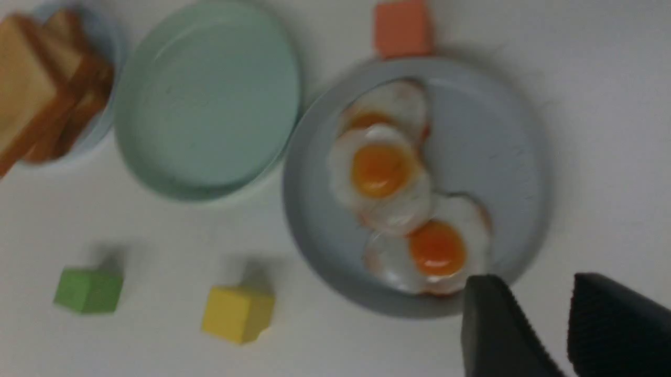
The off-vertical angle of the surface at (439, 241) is 85°.
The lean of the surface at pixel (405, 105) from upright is 89°.
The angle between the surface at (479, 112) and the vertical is 87°.
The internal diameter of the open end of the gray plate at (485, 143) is 0.172 metres.
